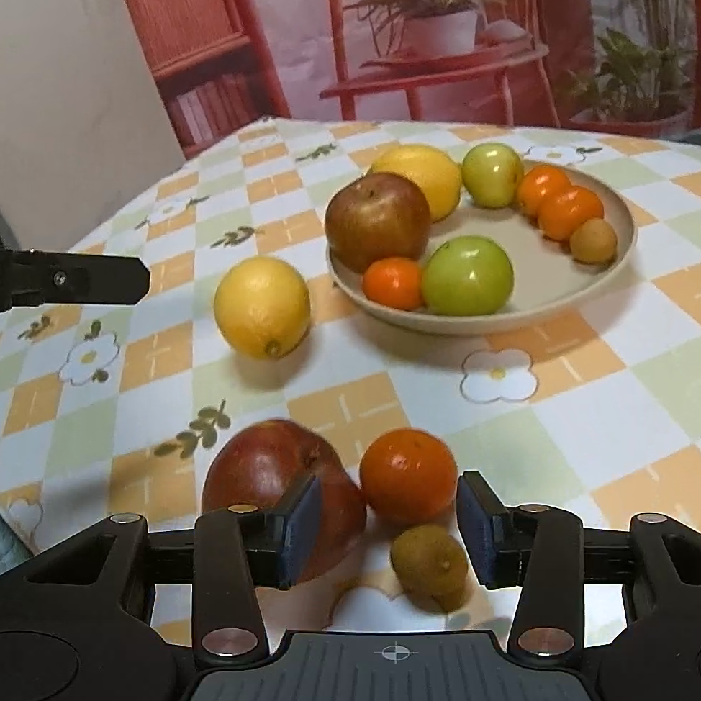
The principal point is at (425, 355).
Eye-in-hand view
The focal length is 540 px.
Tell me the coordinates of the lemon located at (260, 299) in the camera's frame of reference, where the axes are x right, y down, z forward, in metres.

[-0.069, -0.032, 0.281]

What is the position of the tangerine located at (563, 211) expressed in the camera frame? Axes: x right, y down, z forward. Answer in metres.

[0.108, -0.091, 0.314]

